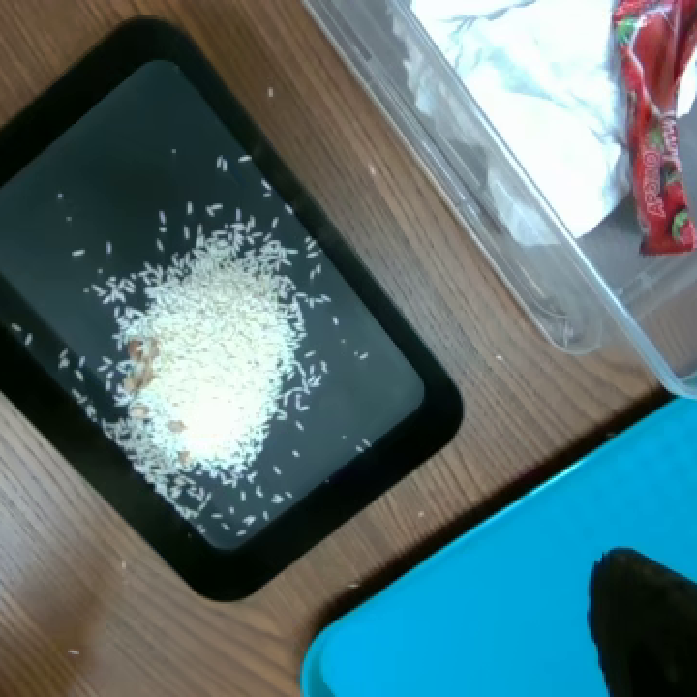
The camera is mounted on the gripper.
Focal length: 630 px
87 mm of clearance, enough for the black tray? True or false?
false
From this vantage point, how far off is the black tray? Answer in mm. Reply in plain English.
Its depth is about 343 mm.
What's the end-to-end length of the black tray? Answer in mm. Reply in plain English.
Around 296 mm long.
